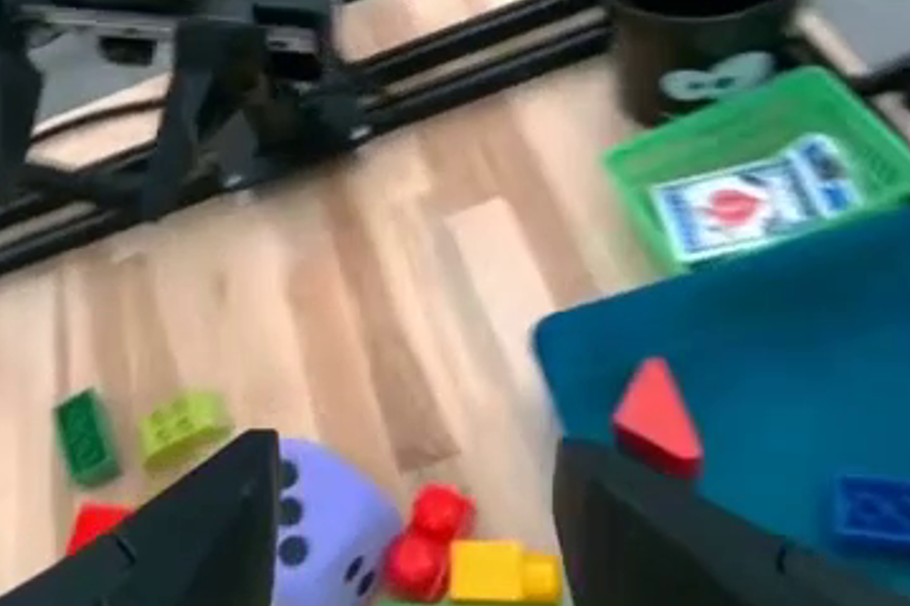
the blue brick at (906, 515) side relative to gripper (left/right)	Right
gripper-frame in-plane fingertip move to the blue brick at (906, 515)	28 cm right / 18 cm down
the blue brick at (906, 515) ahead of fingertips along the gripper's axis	26 cm
